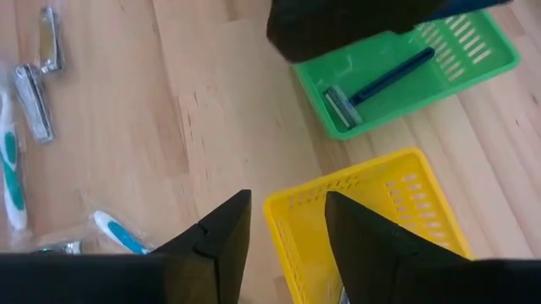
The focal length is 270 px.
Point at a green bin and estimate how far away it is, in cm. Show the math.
Location: (476, 51)
Opposite edges: (312, 105), (499, 28)
Size in the image = sqrt((499 - 312)^2 + (105 - 28)^2) = 202 px
Real size: about 15.3 cm
Depth = focal length * real size / size in the image = 270 * 15.3 / 202 = 20.5 cm
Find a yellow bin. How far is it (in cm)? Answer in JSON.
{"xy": [390, 182], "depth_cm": 21.8}
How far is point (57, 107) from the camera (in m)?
0.25
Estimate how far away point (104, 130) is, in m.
0.25
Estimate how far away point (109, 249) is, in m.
0.22
